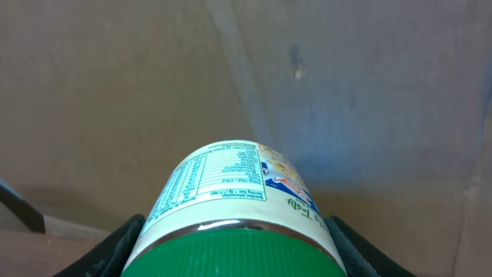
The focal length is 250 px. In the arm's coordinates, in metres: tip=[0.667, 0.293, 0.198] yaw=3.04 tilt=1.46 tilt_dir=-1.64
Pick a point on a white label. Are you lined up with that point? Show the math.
White label: at (234, 181)
Spot straight below the gripper: (243, 229)
Gap right in the picture: about 0.005 m, after correcting for the viewing angle (in raw pixels, the point is left of the landing spot)
Gap up in the picture: about -0.002 m
Picture right, in the arm's axes = (cos(yaw), sin(yaw)) = (cos(3.04), sin(3.04)) = (-0.995, 0.101)
Picture up, in the arm's axes = (-sin(yaw), cos(yaw)) = (-0.101, -0.995)
Move = gap right * picture right + gap up * picture up = 0.005 * (-0.995, 0.101) + (-0.002) * (-0.101, -0.995) = (-0.005, 0.002) m
Target = tip + move = (0.667, 0.293) + (-0.005, 0.002) = (0.662, 0.295) m
Distance to move = sqrt((-0.005)^2 + 0.002^2) = 0.005 m
Lined up (within 0.02 m)? 0.005 < 0.02, so yes
